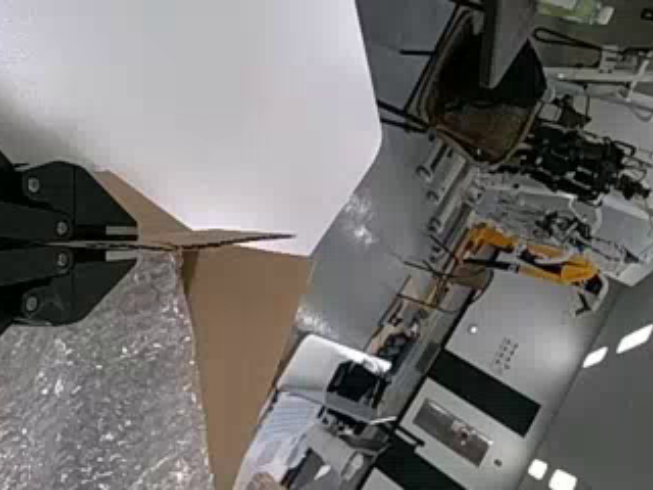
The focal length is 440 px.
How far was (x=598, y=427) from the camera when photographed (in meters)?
5.80

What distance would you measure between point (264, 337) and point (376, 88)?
217.1 cm

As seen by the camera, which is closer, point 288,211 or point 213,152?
point 213,152

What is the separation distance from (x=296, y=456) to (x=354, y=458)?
0.613 feet

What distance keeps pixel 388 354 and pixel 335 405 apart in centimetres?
432.3

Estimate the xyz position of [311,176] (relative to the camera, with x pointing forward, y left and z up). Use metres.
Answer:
(0.540, 0.019, 0.084)

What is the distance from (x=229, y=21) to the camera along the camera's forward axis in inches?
13.48

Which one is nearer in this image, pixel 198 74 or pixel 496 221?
pixel 198 74

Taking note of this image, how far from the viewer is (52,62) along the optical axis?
25.7 cm

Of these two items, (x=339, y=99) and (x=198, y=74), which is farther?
(x=339, y=99)

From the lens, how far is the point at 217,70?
14.03 inches

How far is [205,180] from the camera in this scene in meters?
0.40

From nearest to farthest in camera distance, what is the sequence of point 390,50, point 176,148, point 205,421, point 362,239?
point 205,421, point 176,148, point 390,50, point 362,239

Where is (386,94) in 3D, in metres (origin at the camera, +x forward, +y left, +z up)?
(2.394, -0.324, 0.813)

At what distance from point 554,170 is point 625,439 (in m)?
3.82

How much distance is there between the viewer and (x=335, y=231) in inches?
107.82

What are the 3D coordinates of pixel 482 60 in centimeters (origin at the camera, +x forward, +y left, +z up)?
(116.5, -41.0, 48.7)

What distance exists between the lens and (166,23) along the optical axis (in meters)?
0.30

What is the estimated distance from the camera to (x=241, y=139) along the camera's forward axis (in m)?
0.42

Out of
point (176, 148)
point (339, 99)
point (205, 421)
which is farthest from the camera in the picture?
point (339, 99)

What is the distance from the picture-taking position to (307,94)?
0.46 m

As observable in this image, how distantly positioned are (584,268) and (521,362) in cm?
354.1

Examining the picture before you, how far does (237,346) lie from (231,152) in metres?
0.19
